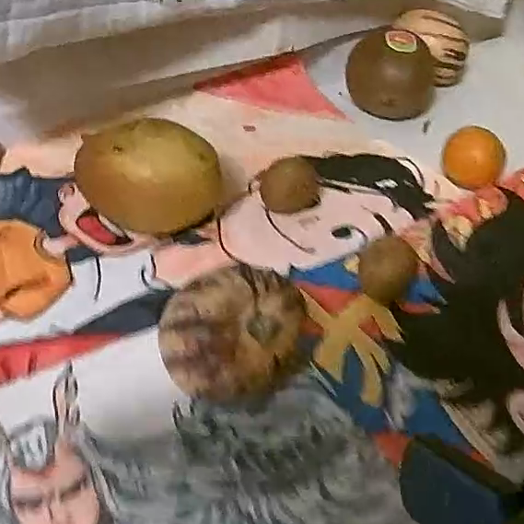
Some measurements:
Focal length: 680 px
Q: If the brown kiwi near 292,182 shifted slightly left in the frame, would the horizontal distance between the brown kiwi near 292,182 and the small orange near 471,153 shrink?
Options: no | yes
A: no
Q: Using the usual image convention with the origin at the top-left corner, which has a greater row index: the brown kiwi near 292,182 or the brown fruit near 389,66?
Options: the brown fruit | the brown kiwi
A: the brown kiwi
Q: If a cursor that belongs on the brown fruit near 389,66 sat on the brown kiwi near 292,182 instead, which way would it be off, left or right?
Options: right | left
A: left
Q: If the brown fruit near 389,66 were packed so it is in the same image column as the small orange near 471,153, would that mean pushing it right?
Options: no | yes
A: yes
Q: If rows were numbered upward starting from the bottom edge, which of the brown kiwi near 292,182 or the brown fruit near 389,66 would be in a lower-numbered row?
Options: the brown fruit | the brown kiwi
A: the brown kiwi
